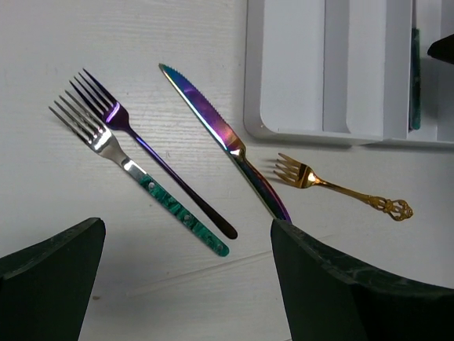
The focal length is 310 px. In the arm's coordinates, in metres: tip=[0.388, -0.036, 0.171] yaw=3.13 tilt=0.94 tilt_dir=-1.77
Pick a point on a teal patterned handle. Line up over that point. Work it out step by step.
Teal patterned handle: at (153, 188)
Where the gripper would land: (153, 212)
Gap right in the image ≈ -0.001 m
Gap up in the image ≈ 0.023 m
Image right, in the arm's axes = (cos(yaw), sin(yaw)) = (cos(3.13), sin(3.13)) = (-1.000, 0.012)
Image up, in the arm's axes = (-sin(yaw), cos(yaw)) = (-0.012, -1.000)
Move = gap right × image right + gap up × image up = -0.001 × (-1.000, 0.012) + 0.023 × (-0.012, -1.000) = (0.001, -0.023) m
New position = tip + move = (0.388, -0.036) + (0.001, -0.023) = (0.389, -0.059) m
Length of the move = √(0.001² + (-0.023)²) = 0.023 m
Lined up already (within 0.02 m)? 0.023 ≥ 0.02, so no
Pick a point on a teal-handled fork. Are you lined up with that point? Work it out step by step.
Teal-handled fork: at (81, 122)
Where the gripper would land: (153, 212)
Gap right in the image ≈ -0.067 m
Gap up in the image ≈ 0.083 m
Image right, in the arm's axes = (cos(yaw), sin(yaw)) = (cos(3.13), sin(3.13)) = (-1.000, 0.012)
Image up, in the arm's axes = (-sin(yaw), cos(yaw)) = (-0.012, -1.000)
Move = gap right × image right + gap up × image up = -0.067 × (-1.000, 0.012) + 0.083 × (-0.012, -1.000) = (0.066, -0.084) m
New position = tip + move = (0.388, -0.036) + (0.066, -0.084) = (0.454, -0.120) m
Length of the move = √(0.066² + (-0.084)²) = 0.107 m
Lined up (within 0.02 m)? 0.107 ≥ 0.02, so no
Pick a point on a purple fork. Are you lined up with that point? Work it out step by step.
Purple fork: at (106, 106)
Where the gripper would land: (153, 212)
Gap right in the image ≈ -0.045 m
Gap up in the image ≈ 0.098 m
Image right, in the arm's axes = (cos(yaw), sin(yaw)) = (cos(3.13), sin(3.13)) = (-1.000, 0.012)
Image up, in the arm's axes = (-sin(yaw), cos(yaw)) = (-0.012, -1.000)
Move = gap right × image right + gap up × image up = -0.045 × (-1.000, 0.012) + 0.098 × (-0.012, -1.000) = (0.044, -0.099) m
New position = tip + move = (0.388, -0.036) + (0.044, -0.099) = (0.432, -0.135) m
Length of the move = √(0.044² + (-0.099)²) = 0.108 m
Lined up (within 0.02 m)? 0.108 ≥ 0.02, so no
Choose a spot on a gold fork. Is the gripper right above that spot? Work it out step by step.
Gold fork: at (296, 173)
Where the gripper would land: (153, 212)
Gap right in the image ≈ 0.153 m
Gap up in the image ≈ 0.042 m
Image right, in the arm's axes = (cos(yaw), sin(yaw)) = (cos(3.13), sin(3.13)) = (-1.000, 0.012)
Image up, in the arm's axes = (-sin(yaw), cos(yaw)) = (-0.012, -1.000)
Move = gap right × image right + gap up × image up = 0.153 × (-1.000, 0.012) + 0.042 × (-0.012, -1.000) = (-0.154, -0.040) m
New position = tip + move = (0.388, -0.036) + (-0.154, -0.040) = (0.234, -0.076) m
Length of the move = √((-0.154)² + (-0.040)²) = 0.159 m
Lined up (within 0.02 m)? 0.159 ≥ 0.02, so no
